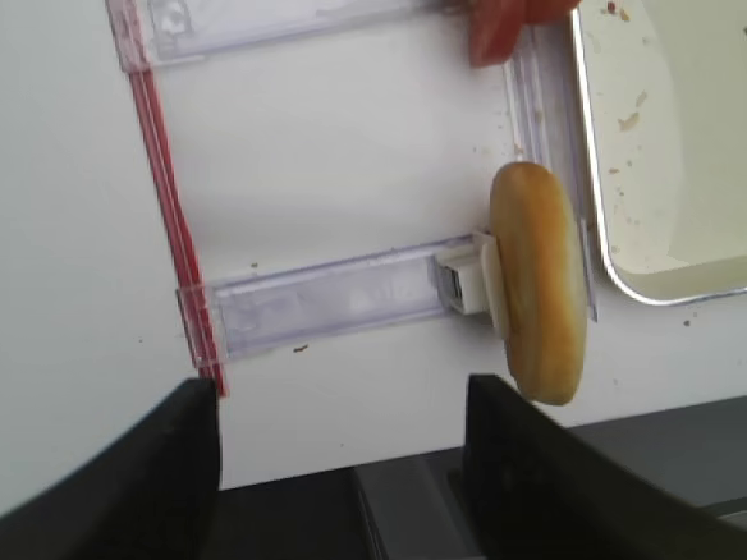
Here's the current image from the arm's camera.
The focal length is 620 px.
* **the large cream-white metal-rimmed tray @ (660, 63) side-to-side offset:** 5.7in right.
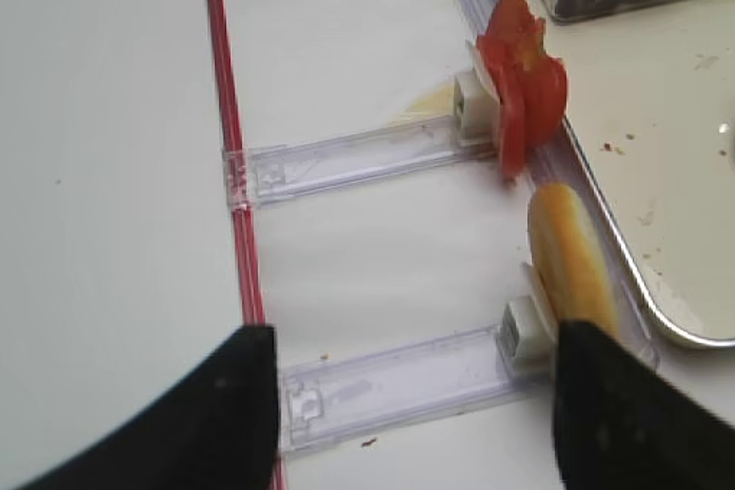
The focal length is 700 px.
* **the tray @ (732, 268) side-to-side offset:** 6.4in right.
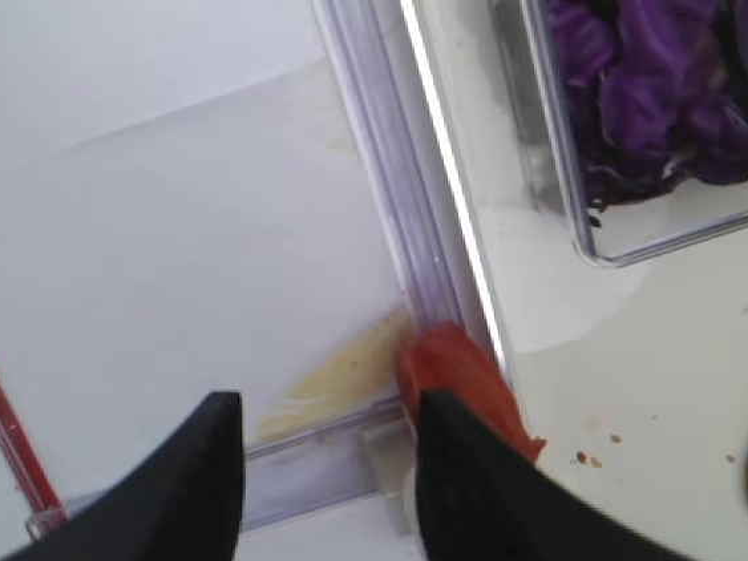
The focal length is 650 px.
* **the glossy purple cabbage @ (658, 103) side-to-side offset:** 4.0in right.
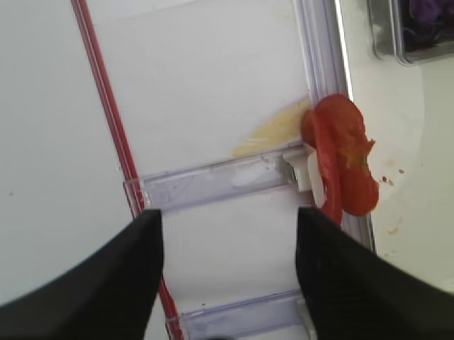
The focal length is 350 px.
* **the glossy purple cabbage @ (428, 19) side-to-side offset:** 5.5in right.
